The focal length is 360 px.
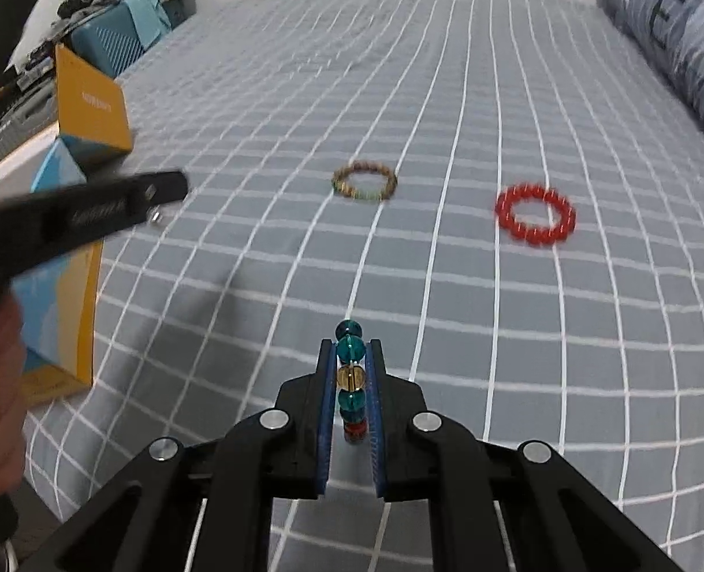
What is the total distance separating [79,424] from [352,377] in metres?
0.253

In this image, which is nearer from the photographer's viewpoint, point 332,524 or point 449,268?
point 332,524

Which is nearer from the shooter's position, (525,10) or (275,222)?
(275,222)

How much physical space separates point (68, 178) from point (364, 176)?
12.25 inches

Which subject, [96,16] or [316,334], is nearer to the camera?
[316,334]

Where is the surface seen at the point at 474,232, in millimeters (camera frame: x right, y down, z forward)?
(98, -42, 270)

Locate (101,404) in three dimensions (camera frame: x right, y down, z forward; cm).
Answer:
(-19.8, 9.7, 22.1)

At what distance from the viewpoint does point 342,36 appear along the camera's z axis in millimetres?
647

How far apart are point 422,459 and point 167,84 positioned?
2.892 ft

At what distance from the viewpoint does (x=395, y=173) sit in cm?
32.8

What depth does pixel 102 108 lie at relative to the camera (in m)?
0.359

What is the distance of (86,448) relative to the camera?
195 millimetres

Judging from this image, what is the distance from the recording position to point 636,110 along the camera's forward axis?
387 millimetres

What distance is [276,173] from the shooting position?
352mm

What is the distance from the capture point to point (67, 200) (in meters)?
0.073

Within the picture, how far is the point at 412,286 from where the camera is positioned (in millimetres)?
247

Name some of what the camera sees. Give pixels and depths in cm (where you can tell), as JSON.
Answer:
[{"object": "brown wooden bead bracelet", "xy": [365, 181]}, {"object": "teal case", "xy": [114, 39], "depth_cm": 74.7}, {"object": "red bead bracelet", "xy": [536, 215]}]

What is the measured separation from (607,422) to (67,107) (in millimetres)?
568
